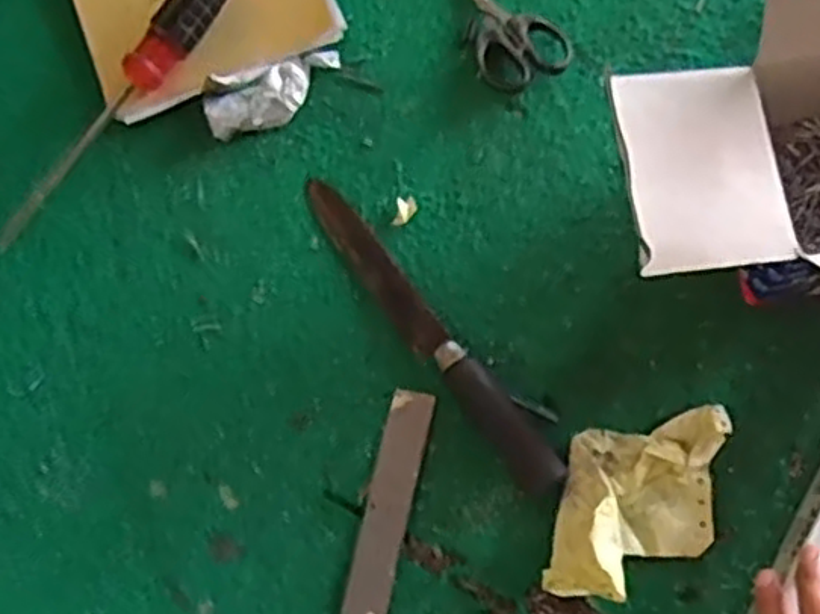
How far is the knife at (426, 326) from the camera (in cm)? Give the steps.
Edges: (308, 180), (559, 493)
Physical span across the line of sight: about 25.1 cm
Span in pixels = sqrt((559 - 308)^2 + (493 - 180)^2) = 401 px
Focal length: about 910 px
Depth = focal length * physical span / span in pixels = 910 * 25.1 / 401 = 57.0 cm
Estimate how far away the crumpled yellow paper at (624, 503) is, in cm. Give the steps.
Edges: (621, 432), (621, 603)
Physical span across the line of sight: about 10.0 cm
Span in pixels = 603 - 432 = 171 px
Depth = focal length * physical span / span in pixels = 910 * 10.0 / 171 = 53.2 cm
